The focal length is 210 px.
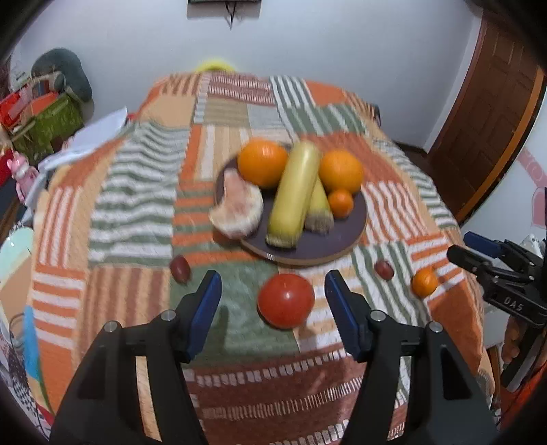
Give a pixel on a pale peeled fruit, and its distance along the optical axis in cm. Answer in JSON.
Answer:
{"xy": [237, 210], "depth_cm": 20.7}

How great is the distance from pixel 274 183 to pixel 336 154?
0.300ft

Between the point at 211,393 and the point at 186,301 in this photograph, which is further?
the point at 211,393

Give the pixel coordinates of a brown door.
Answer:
(492,113)

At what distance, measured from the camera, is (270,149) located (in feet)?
0.74

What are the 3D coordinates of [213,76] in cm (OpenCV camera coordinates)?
(-16.7, -39.3, 46.0)

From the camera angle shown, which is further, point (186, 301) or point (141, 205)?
point (141, 205)

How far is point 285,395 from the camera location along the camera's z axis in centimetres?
12.5

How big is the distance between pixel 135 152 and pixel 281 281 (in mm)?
273

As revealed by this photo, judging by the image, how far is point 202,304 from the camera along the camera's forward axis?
8.3 centimetres

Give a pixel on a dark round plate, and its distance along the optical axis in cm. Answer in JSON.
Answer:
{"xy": [342, 236], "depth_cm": 23.3}

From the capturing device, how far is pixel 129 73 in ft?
2.69

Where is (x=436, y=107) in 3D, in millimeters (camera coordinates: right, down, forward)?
(1579, -1101, 1354)

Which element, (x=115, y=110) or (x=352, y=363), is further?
(x=115, y=110)

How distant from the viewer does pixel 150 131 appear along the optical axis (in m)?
0.29

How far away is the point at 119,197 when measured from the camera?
209mm

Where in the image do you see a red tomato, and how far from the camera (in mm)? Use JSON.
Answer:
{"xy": [285, 301], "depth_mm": 150}

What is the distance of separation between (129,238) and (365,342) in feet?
0.76

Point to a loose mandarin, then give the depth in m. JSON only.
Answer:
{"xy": [424, 281], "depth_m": 0.203}

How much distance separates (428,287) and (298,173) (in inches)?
8.30

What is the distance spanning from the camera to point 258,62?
3.343ft

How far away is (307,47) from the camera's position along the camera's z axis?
3.180ft

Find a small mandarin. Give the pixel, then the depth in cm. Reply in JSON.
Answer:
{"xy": [340, 203], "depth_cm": 23.8}
